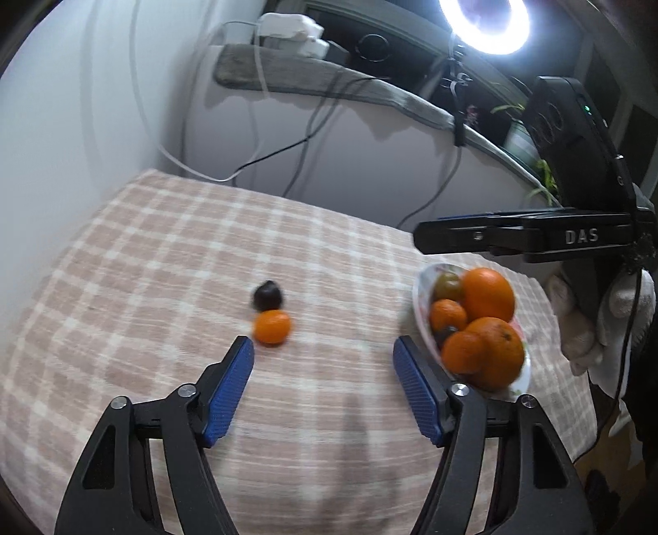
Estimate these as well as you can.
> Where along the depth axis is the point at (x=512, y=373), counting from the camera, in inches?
6.3
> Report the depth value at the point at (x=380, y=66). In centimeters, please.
97.1
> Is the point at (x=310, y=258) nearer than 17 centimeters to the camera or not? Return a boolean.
False
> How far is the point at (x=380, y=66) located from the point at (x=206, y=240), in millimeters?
1305
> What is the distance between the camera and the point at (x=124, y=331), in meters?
0.134
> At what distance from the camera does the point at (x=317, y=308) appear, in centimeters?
21.6
